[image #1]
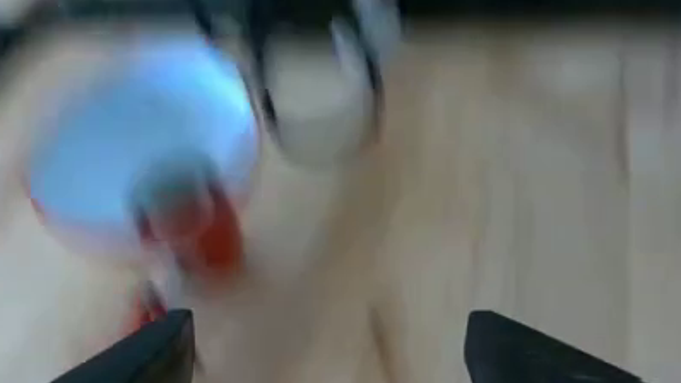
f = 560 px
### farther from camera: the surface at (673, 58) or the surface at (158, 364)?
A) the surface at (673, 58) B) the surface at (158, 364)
A) the surface at (673, 58)

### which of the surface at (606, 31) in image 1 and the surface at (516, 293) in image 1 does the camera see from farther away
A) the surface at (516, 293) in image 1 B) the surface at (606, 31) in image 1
B) the surface at (606, 31) in image 1

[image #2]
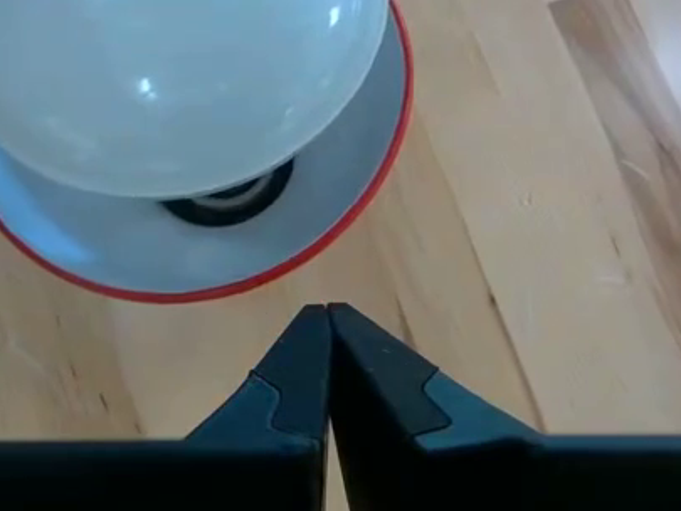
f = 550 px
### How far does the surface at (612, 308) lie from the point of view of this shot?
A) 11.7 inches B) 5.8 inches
A) 11.7 inches

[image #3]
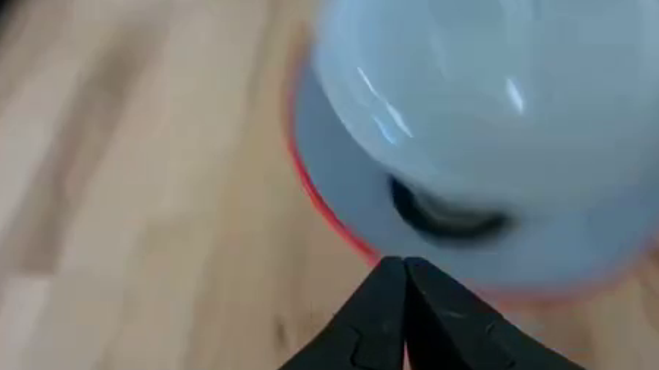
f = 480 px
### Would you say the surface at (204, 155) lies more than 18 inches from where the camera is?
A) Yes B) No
B) No

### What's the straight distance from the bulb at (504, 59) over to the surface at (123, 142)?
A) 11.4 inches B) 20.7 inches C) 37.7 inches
A) 11.4 inches

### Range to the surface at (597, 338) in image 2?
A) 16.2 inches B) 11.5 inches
B) 11.5 inches

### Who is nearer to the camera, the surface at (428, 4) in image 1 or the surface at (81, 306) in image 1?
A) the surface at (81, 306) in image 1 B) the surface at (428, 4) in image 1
A) the surface at (81, 306) in image 1

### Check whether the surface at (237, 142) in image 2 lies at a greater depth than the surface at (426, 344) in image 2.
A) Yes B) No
B) No

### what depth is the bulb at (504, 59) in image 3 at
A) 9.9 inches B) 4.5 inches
B) 4.5 inches

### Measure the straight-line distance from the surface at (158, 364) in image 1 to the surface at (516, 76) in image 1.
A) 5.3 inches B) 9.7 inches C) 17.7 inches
C) 17.7 inches

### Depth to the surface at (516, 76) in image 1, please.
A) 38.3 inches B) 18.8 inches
B) 18.8 inches

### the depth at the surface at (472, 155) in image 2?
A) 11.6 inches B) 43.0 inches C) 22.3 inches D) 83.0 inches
A) 11.6 inches

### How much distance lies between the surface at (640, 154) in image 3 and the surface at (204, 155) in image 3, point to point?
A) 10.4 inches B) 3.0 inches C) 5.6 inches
A) 10.4 inches

